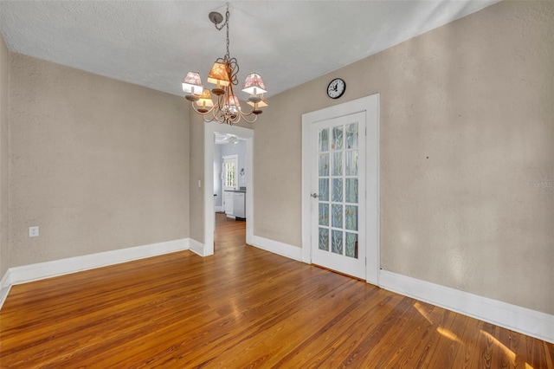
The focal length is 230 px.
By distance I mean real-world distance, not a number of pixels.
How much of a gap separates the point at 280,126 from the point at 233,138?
12.8 feet

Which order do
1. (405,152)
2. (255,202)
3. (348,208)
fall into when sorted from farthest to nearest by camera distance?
1. (255,202)
2. (348,208)
3. (405,152)

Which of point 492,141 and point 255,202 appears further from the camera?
point 255,202

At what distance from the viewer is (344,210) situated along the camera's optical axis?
2.95 meters

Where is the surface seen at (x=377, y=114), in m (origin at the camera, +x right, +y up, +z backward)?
(1.13, 0.78, -2.62)

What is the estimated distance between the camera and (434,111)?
2.25m

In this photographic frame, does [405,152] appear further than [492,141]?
Yes

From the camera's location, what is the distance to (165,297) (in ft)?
7.70

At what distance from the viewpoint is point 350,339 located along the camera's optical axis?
5.67 ft

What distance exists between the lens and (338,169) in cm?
301

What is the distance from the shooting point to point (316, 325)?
190 centimetres

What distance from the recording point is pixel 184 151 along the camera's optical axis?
3963 millimetres

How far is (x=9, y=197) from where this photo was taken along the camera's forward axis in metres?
2.61

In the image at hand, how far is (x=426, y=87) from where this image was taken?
7.52 feet

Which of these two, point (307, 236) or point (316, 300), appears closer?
point (316, 300)

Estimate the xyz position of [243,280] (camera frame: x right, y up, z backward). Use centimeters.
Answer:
(-39, -113, -276)

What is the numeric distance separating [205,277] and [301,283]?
116 cm

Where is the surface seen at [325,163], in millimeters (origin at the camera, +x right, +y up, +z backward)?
(656, 284, -3139)

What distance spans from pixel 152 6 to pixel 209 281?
2.74 meters

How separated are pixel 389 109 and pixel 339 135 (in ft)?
2.13

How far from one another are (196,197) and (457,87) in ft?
11.7

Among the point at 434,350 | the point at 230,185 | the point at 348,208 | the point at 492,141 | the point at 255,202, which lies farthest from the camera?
the point at 230,185

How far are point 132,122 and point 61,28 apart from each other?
1.35 meters
